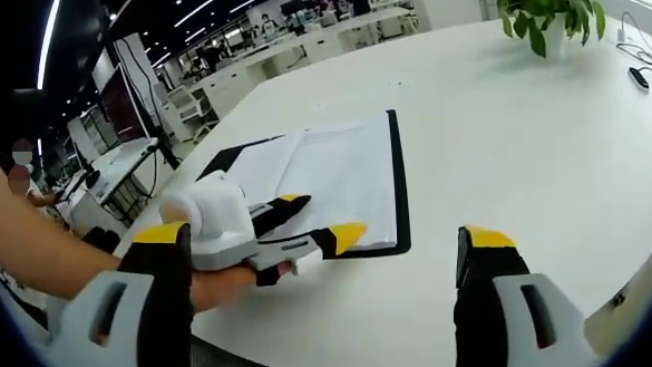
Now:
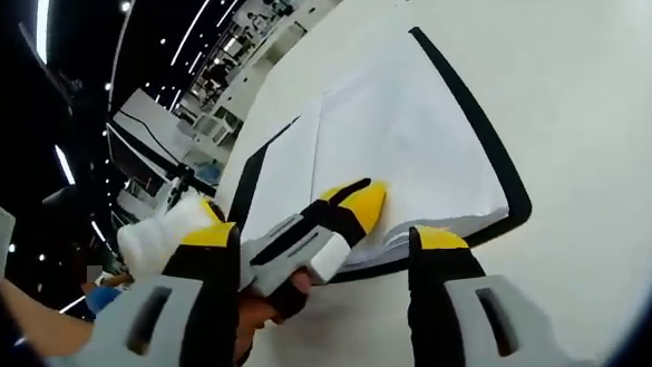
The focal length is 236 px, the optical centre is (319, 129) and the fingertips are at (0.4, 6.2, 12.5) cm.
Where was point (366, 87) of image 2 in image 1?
[338, 140]
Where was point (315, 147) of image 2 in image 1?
[286, 167]
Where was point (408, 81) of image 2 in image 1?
[370, 150]
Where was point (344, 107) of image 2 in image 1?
[317, 147]
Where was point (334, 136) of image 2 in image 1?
[302, 165]
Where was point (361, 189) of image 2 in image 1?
[307, 202]
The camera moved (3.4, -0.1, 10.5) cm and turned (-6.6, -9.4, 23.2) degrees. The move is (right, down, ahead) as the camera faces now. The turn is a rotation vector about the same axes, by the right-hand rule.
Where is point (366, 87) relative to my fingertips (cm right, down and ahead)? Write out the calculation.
In image 1: (338, 140)
Lens distortion: small
With the camera's turn undone = (338, 140) rotated by (6.6, 9.4, -23.2) degrees = (374, 97)
Disparity in y = 97 - 87 = 10 px
Pixels from centre = 97 - 129 = -32 px
Depth = (focal length * move down - pixels from centre * move ahead) / disparity = (236 * (-0.1) - (-32) * 10.5) / 10 = (-23.6 - (-336)) / 10 = 312.4 / 10 = 31.2 cm
Right of the camera = (x - centre x) * depth / focal length = (366 - 319) * 31.2 / 236 = 6.2 cm
Down from the camera = (y - centre y) * depth / focal length = (87 - 129) * 31.2 / 236 = -5.6 cm
From the fingertips = (right, down, depth) - fingertips = (6.2, -5.6, 31.2) - (0.4, 6.2, 12.5) = (5.8, -11.8, 18.7) cm
Between the fingers? no
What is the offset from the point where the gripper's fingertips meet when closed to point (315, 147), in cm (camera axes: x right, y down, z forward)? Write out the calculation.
In image 1: (286, 167)
Lens distortion: too large to triangulate
Depth: about 32.7 cm
Right of the camera = (x - centre x) * depth / focal length = (315 - 319) * 32.7 / 236 = -0.6 cm
Down from the camera = (y - centre y) * depth / focal length = (147 - 129) * 32.7 / 236 = 2.5 cm
From the fingertips = (right, down, depth) - fingertips = (-0.6, 2.5, 32.7) - (0.4, 6.2, 12.5) = (-1.0, -3.7, 20.2) cm
Between the fingers? no
